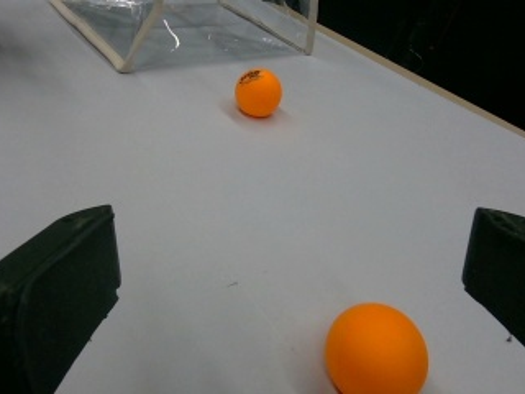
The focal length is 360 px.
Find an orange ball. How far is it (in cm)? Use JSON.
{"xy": [374, 355], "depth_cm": 13.1}
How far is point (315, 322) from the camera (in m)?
0.174
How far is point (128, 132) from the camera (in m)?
0.261
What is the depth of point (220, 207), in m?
0.220
